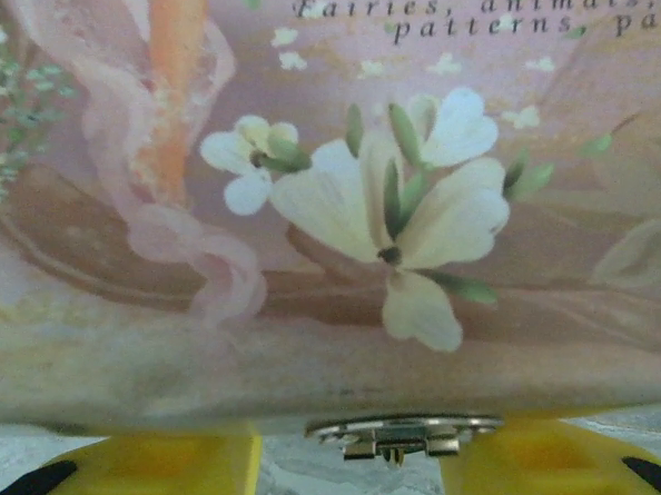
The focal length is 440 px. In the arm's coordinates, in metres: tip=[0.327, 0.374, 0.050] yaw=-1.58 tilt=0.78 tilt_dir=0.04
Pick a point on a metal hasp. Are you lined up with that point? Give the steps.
Metal hasp: pixel (391, 438)
Spot straight below the gripper: (349, 415)
Gap right in the image ≈ 0.008 m
Gap up in the image ≈ -0.003 m
Image right, in the arm's axes = (cos(yaw), sin(yaw)) = (cos(-1.58), sin(-1.58)) = (-0.009, -1.000)
Image up, in the arm's axes = (-sin(yaw), cos(yaw)) = (1.000, -0.009)
Move = gap right · image right + gap up · image up = 0.008 · (-0.009, -1.000) + (-0.003) · (1.000, -0.009) = (-0.003, -0.008) m
Goal = tip + move = (0.327, 0.374) + (-0.003, -0.008) = (0.324, 0.366) m
Length of the move = √((-0.003)² + (-0.008)²) = 0.009 m
Lined up (within 0.02 m)? 0.009 < 0.02, so yes
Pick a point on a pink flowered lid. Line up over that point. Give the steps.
Pink flowered lid: pixel (279, 200)
Spot straight below the gripper: (349, 415)
Gap right in the image ≈ -0.007 m
Gap up in the image ≈ 0.029 m
Image right, in the arm's axes = (cos(yaw), sin(yaw)) = (cos(-1.58), sin(-1.58)) = (-0.009, -1.000)
Image up, in the arm's axes = (-sin(yaw), cos(yaw)) = (1.000, -0.009)
Move = gap right · image right + gap up · image up = -0.007 · (-0.009, -1.000) + 0.029 · (1.000, -0.009) = (0.029, 0.007) m
Goal = tip + move = (0.327, 0.374) + (0.029, 0.007) = (0.356, 0.381) m
Length of the move = √(0.029² + 0.007²) = 0.030 m
Lined up already (within 0.02 m)? 0.030 ≥ 0.02, so no
